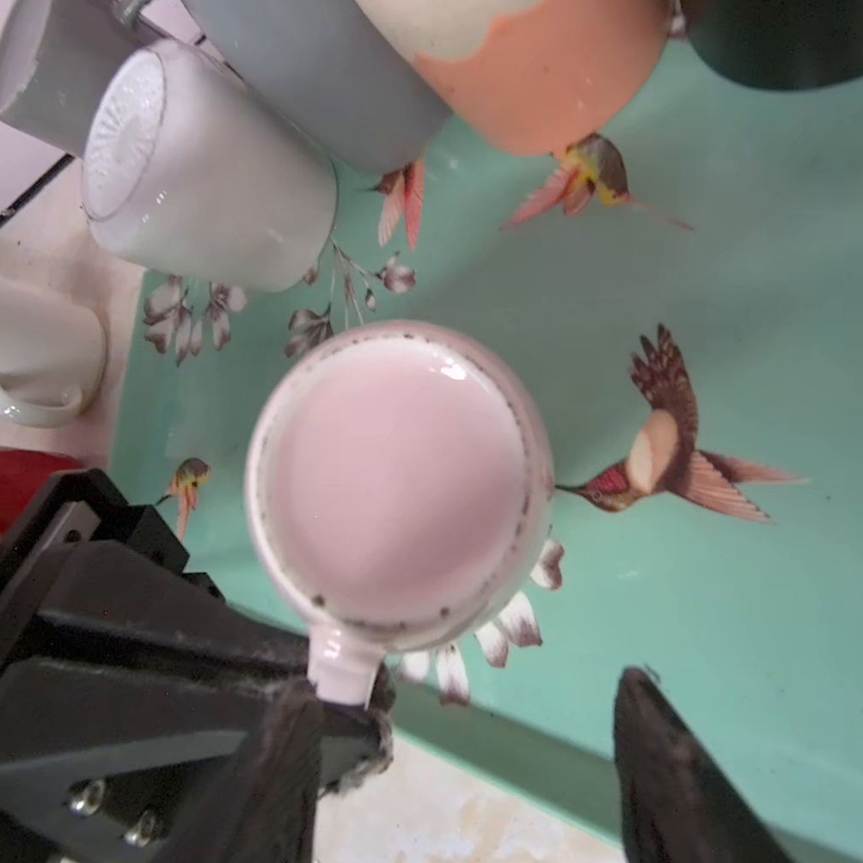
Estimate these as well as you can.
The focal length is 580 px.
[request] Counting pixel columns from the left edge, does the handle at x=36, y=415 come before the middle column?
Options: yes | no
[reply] yes
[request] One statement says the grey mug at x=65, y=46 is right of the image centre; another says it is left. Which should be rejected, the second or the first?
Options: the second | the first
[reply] the first
